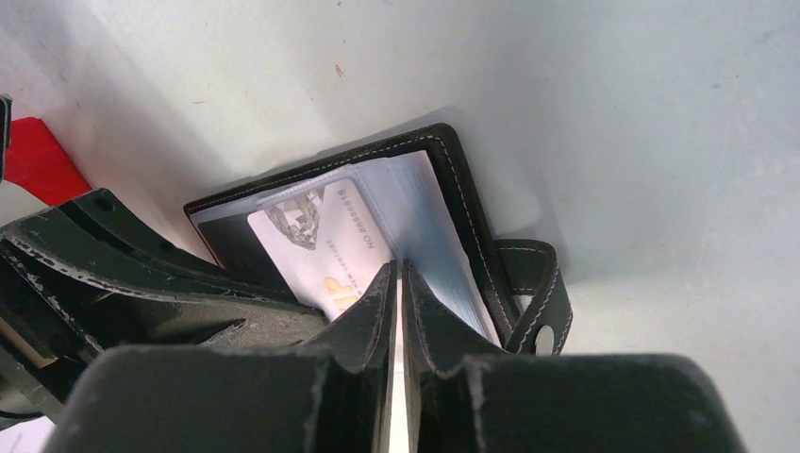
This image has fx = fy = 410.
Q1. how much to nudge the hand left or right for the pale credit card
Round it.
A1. left: 3 cm

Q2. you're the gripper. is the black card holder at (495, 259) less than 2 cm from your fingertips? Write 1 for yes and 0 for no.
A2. 0

